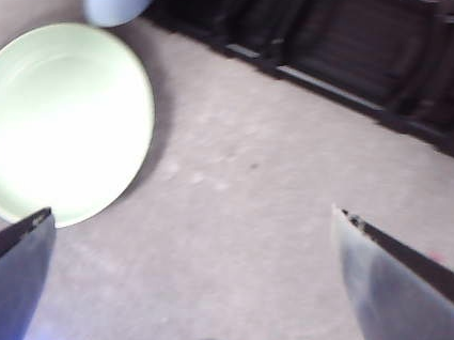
Query: What distance along the pointing axis separates the jaws from the pale green plate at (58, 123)?
(a) 33.7 cm
(b) 17.9 cm
Result: (a) 33.7 cm
Query: You're trying to reach the pale green plate. Move left or right?
(a) right
(b) left
Result: (b) left
